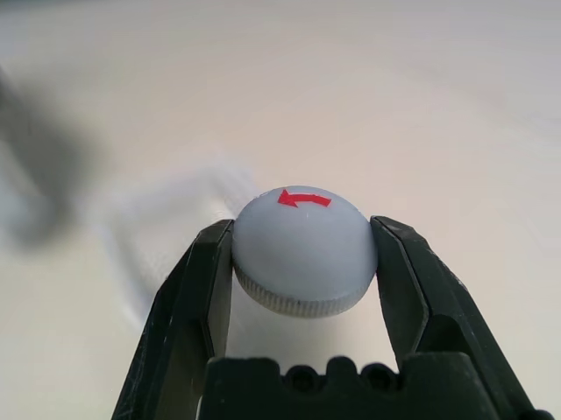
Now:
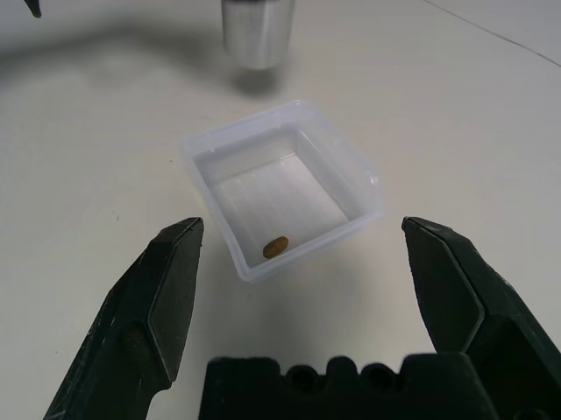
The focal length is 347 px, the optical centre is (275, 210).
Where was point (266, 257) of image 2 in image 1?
hidden
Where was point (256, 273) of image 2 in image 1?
hidden
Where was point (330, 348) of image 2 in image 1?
out of view
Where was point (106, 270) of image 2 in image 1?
[21, 372]
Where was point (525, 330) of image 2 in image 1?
on the gripper
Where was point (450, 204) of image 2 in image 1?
hidden
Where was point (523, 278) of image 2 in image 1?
hidden
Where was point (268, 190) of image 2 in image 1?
hidden
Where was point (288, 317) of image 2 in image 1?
hidden
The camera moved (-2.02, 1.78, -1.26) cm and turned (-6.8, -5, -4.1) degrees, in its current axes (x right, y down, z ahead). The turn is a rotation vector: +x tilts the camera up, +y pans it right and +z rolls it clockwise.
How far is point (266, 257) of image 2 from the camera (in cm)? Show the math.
Match in image 1: hidden, so can't triangulate
Depth by eye ~ 23.4 cm
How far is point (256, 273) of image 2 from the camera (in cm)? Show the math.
Match in image 1: hidden, so can't triangulate
Depth by eye ~ 22.3 cm
